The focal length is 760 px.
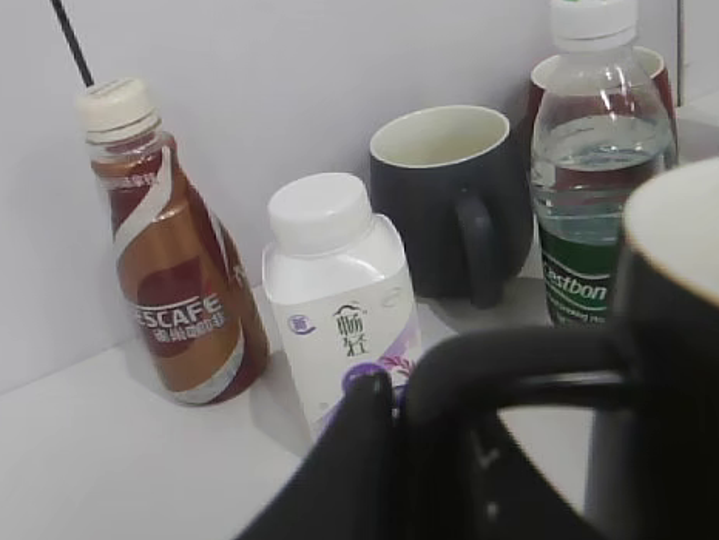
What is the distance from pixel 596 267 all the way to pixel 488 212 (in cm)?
7.9

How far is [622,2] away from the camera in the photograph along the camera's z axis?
0.269 meters

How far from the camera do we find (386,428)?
0.099 meters

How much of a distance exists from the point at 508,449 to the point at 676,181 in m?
0.052

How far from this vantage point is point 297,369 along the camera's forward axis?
307 millimetres

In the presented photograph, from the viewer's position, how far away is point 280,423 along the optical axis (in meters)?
0.370

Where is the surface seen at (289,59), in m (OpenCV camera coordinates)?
(-0.040, -0.120, 0.431)

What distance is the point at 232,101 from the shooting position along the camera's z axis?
1.399 ft

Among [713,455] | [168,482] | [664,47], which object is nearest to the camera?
[713,455]

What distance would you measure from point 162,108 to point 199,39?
0.138 feet

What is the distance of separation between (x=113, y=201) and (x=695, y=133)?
1.345ft

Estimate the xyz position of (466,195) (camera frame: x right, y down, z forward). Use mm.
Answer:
(53, -37, 373)

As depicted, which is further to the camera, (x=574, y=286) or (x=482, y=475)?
(x=574, y=286)

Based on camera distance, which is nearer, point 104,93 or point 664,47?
point 104,93

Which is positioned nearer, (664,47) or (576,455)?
(576,455)

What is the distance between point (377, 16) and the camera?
0.443 meters

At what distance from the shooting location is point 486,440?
9.3 cm

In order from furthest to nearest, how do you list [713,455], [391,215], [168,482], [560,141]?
[391,215]
[168,482]
[560,141]
[713,455]

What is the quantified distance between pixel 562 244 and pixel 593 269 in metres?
0.016

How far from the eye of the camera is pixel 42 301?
42.4 cm

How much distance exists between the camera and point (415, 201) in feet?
1.266

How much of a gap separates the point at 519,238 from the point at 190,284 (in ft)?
0.563

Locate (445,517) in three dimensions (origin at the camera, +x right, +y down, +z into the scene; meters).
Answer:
(0.010, 0.029, 0.090)
